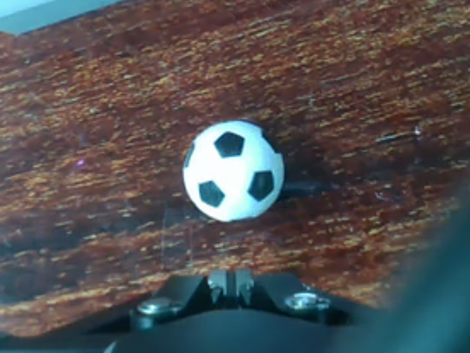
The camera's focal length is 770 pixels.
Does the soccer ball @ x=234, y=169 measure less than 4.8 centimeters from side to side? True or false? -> True.
